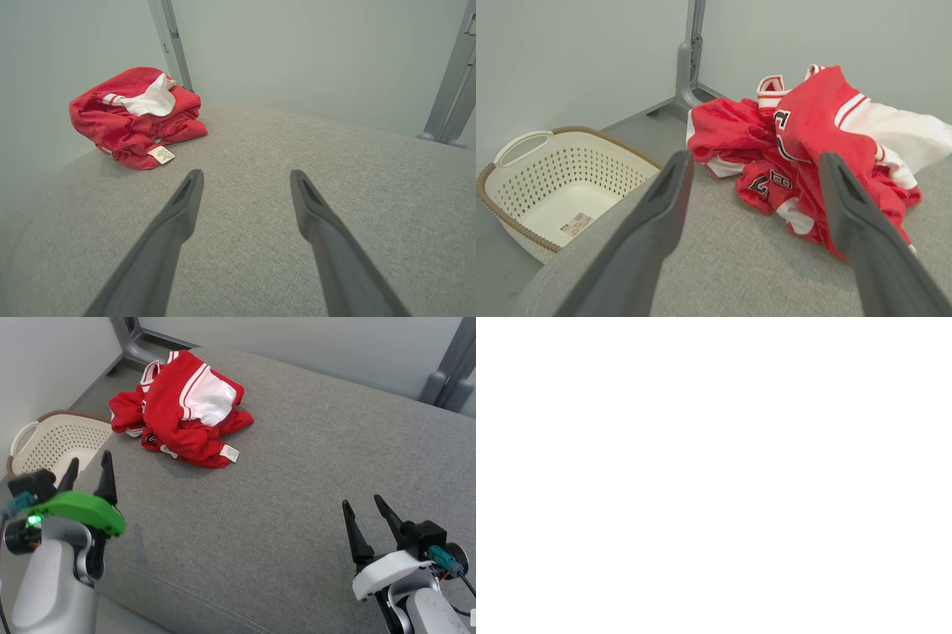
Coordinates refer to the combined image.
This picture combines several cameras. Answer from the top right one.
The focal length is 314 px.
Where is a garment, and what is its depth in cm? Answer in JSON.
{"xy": [807, 149], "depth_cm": 22.7}
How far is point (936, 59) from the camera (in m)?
0.66
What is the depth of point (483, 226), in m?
0.61
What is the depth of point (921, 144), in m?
0.28
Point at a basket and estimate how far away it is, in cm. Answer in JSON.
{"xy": [555, 181], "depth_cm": 68.4}
